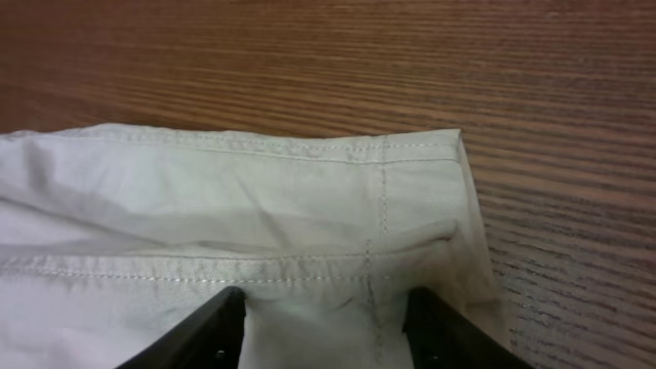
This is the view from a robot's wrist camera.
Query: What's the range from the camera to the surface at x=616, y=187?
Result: Approx. 10.1 centimeters.
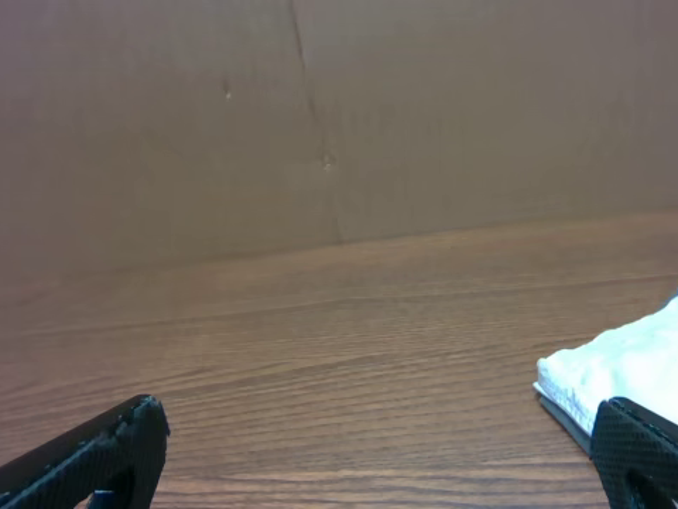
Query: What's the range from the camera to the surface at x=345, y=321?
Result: Approx. 47.1 centimeters.
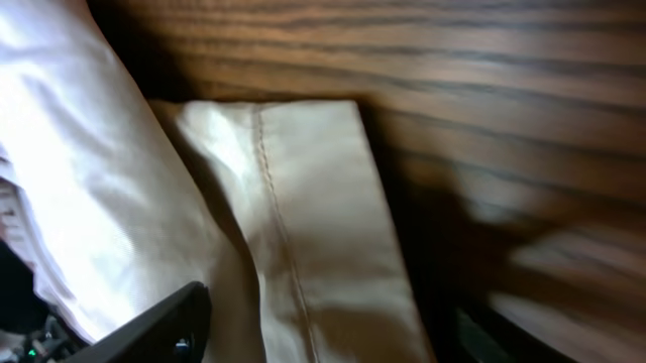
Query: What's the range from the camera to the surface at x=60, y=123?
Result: Approx. 11.7 centimeters.
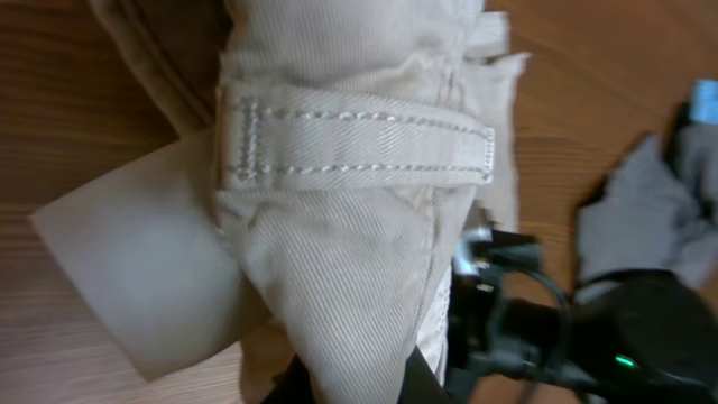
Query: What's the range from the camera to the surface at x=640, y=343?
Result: Approx. 19.4 centimeters.
